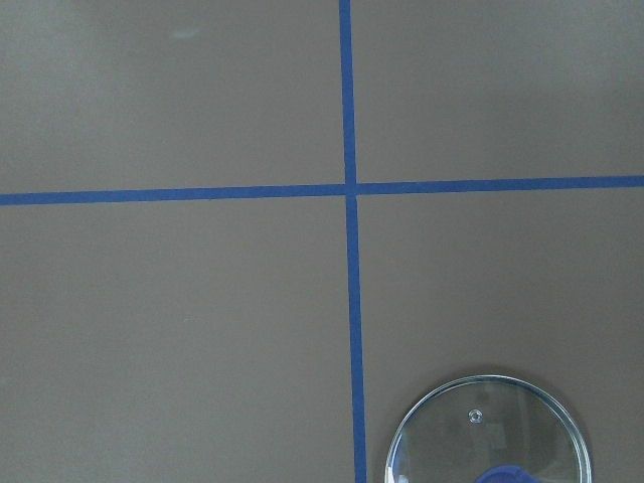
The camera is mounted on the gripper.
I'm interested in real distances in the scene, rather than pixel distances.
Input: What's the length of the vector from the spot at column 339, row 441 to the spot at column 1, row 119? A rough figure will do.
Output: 42 centimetres
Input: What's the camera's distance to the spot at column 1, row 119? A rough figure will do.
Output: 42 centimetres
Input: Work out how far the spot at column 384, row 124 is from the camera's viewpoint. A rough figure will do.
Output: 42 centimetres
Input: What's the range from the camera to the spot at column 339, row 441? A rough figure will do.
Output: 41 centimetres
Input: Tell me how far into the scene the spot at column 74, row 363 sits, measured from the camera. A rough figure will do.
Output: 41 centimetres
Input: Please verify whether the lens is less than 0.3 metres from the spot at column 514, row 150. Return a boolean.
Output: False
